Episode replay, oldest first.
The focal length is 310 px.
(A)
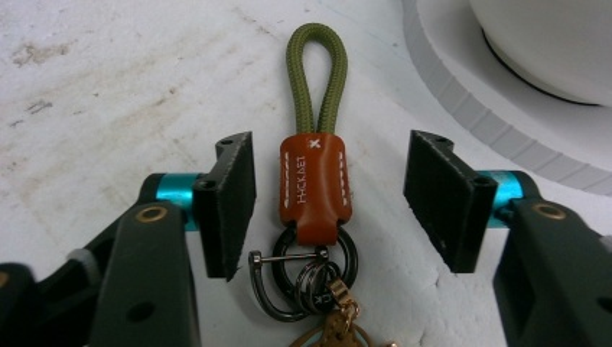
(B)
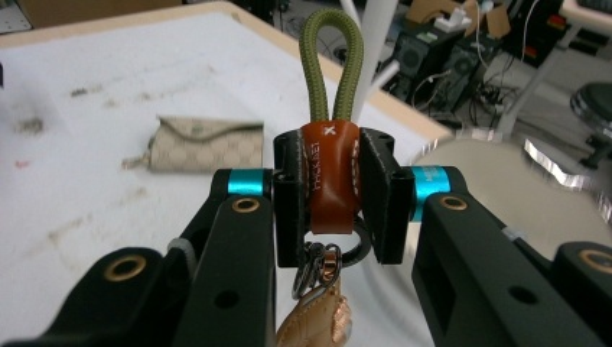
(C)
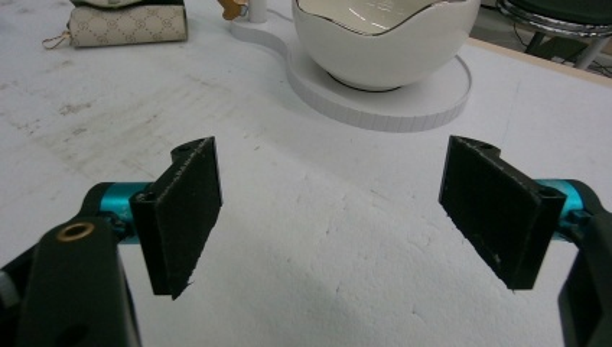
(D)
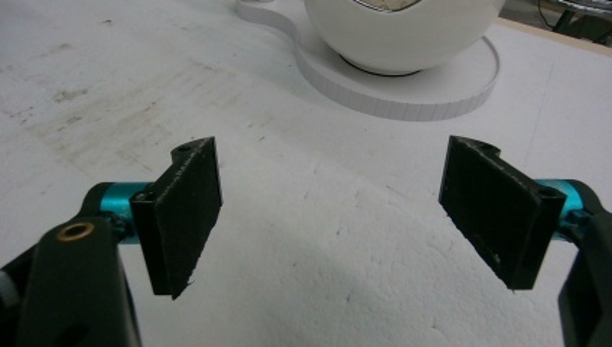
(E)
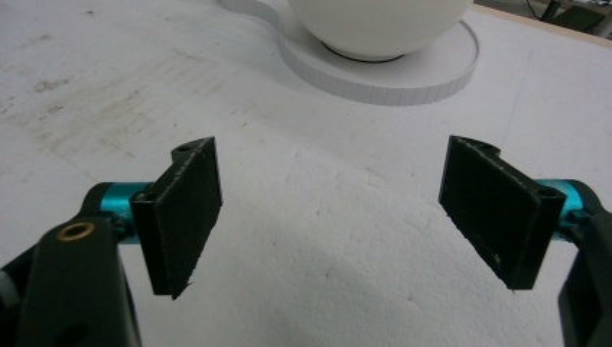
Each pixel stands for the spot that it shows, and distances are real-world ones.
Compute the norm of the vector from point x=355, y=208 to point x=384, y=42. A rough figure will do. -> The distance of point x=355, y=208 from point x=384, y=42 is about 4 inches.
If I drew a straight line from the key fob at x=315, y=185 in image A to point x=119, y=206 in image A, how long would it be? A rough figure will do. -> The segment joining the key fob at x=315, y=185 in image A and point x=119, y=206 in image A has a length of 3 inches.
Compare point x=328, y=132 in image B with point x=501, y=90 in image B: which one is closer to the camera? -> Depth-wise, of point x=328, y=132 in image B and point x=501, y=90 in image B, the nearer is point x=328, y=132 in image B.
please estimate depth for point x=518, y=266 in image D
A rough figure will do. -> The distance between the lens and point x=518, y=266 in image D is 3 inches.
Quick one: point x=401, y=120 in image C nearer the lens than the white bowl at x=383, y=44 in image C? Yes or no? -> no
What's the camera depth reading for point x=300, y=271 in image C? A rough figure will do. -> Point x=300, y=271 in image C sits 6 inches from the camera.
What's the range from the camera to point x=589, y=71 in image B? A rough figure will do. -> The scene depth at point x=589, y=71 in image B is 56 inches.
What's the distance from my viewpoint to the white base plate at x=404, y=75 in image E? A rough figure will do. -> The white base plate at x=404, y=75 in image E sits 9 inches from the camera.
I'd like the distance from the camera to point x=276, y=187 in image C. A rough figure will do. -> Point x=276, y=187 in image C appears at a camera distance of 8 inches.
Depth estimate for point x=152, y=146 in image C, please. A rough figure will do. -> The picture puts point x=152, y=146 in image C at a depth of 8 inches.
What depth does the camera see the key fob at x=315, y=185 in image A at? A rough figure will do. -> Measured from the camera, the key fob at x=315, y=185 in image A is 4 inches away.
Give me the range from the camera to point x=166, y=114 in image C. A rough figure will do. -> The distance between the lens and point x=166, y=114 in image C is 9 inches.
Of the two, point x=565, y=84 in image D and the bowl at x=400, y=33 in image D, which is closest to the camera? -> In the comparison between point x=565, y=84 in image D and the bowl at x=400, y=33 in image D, the closer to the camera is the bowl at x=400, y=33 in image D.
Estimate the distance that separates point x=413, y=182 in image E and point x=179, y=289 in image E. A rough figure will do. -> Going straight from point x=413, y=182 in image E to point x=179, y=289 in image E covers 5 inches.
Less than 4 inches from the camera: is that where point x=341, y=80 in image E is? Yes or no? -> no
